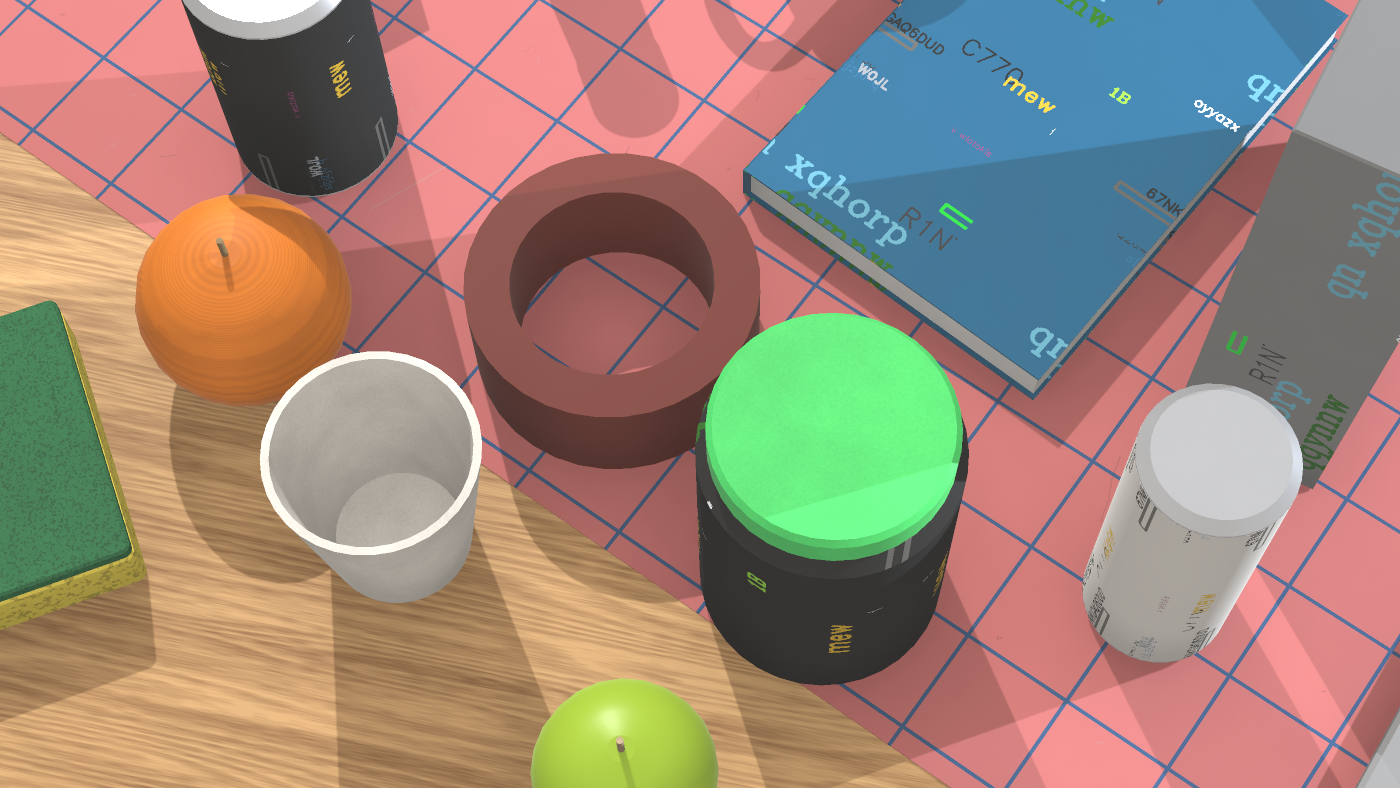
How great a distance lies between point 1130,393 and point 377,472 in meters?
0.288

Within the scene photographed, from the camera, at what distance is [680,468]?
892mm

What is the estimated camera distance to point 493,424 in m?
0.900

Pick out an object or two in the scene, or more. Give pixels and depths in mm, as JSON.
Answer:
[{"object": "jar", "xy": [827, 496], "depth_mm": 739}, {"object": "cup", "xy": [377, 471], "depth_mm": 884}]

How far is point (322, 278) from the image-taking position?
2.825 ft

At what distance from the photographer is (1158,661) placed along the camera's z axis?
85.2 cm

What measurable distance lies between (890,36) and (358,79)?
216 mm

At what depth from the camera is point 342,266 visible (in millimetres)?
879

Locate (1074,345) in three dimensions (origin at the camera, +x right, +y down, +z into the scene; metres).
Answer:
(0.145, -0.019, 0.910)

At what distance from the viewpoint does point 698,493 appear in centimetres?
77.8

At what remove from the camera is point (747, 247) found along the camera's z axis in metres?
0.876

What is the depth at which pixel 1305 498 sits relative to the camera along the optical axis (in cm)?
88.3

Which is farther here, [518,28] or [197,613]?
[518,28]

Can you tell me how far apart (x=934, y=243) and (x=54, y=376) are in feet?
1.103

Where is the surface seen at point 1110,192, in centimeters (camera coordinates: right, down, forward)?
(16.0, -7.8, 91.7)

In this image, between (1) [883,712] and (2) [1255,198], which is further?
(2) [1255,198]

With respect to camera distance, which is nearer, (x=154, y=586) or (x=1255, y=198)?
(x=154, y=586)

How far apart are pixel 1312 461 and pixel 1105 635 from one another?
0.331 feet
